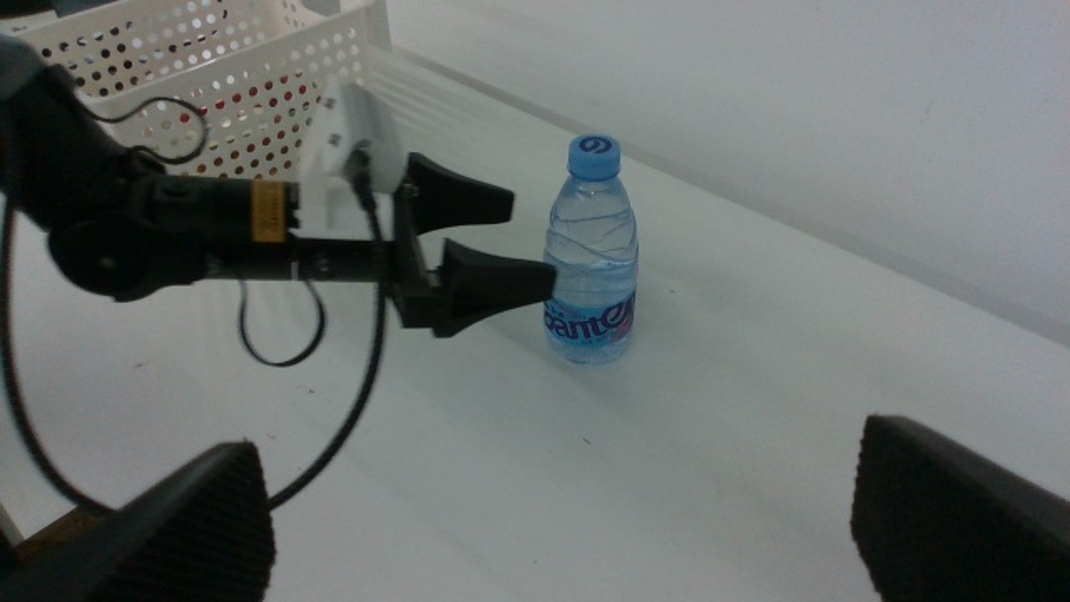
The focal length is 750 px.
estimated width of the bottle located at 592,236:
60 mm.
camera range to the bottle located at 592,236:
473 mm.
